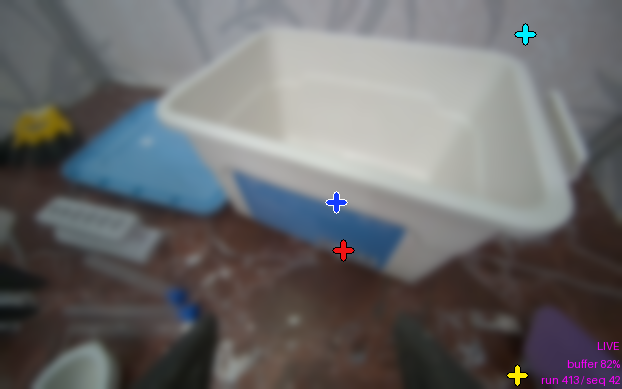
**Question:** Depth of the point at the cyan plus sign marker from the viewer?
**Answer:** 34.4 centimeters.

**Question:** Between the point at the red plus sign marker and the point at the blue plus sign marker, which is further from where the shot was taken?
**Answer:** The point at the red plus sign marker.

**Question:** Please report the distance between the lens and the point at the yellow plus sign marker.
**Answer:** 21.8 centimeters.

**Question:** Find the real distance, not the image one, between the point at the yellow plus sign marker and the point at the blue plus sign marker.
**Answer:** 24.6 centimeters.

